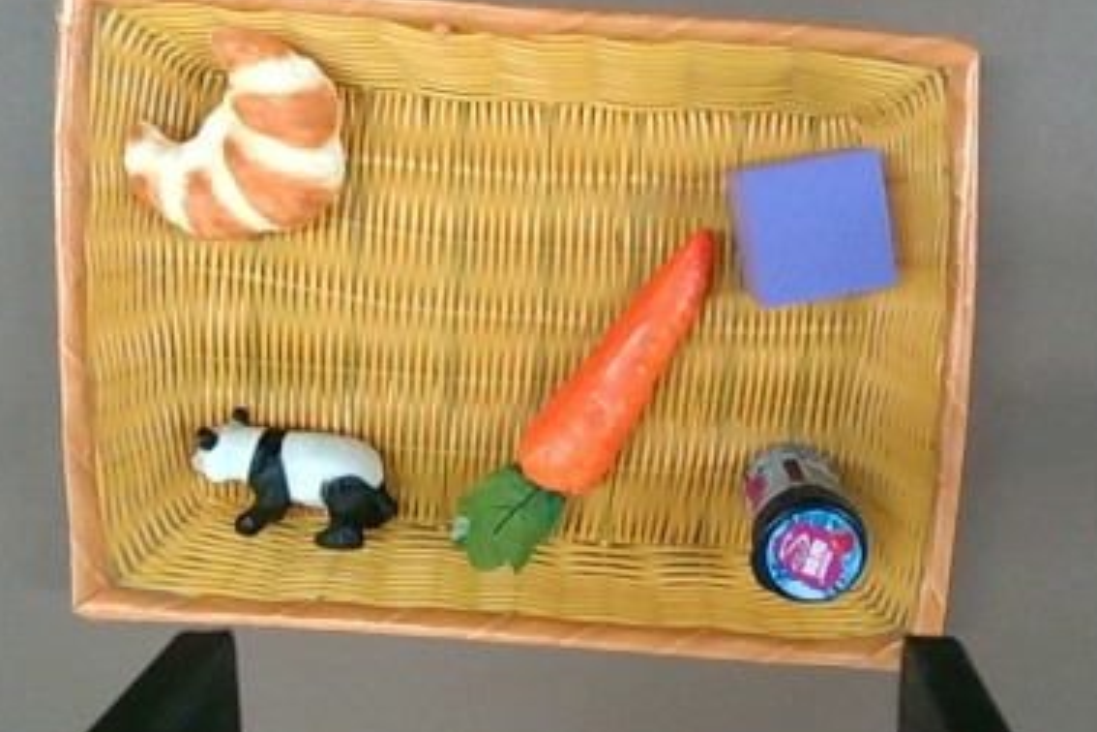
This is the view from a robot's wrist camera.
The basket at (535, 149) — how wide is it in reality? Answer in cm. 28.0 centimetres
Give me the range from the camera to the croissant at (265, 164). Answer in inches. 19.4 inches
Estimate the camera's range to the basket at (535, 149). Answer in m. 0.542 metres
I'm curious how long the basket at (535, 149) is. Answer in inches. 15.6 inches
